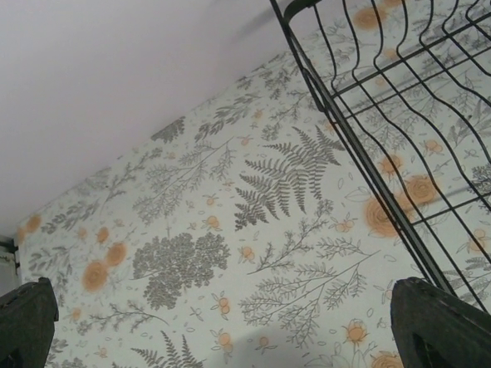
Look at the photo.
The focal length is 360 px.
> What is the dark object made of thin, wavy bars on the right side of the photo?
A wire rack
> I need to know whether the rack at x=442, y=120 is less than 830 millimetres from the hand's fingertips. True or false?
true
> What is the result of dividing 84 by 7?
12
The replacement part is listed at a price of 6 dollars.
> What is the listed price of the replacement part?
6 dollars
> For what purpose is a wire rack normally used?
A wire rack is normally used to hold, store or drain items while allowing air to circulate around them.
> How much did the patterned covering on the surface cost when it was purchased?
The photo does not reveal what the covering cost.
